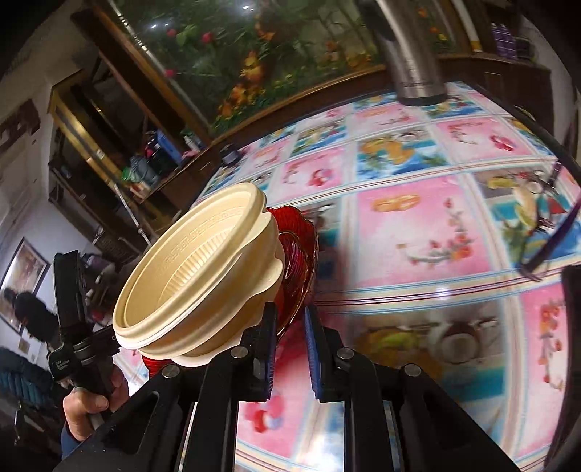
Depth estimate for pixel x=189, y=326, please. Report lengths in centimeters. Just the number.
9.9

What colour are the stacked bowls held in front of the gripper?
The stacked bowls are cream.

Which is the more faraway one, the cream bowls at x=203, y=275 or pixel x=161, y=376?
cream bowls at x=203, y=275

What is the depth value of pixel x=275, y=91 in centimeters? Just the number.
109.1

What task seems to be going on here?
Handling stacked bowls at a table

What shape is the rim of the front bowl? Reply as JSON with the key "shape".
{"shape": "round"}

Pixel x=294, y=136 — depth in centimeters? Just the number.
50.4

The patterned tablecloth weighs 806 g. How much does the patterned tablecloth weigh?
The patterned tablecloth weighs 806 g.

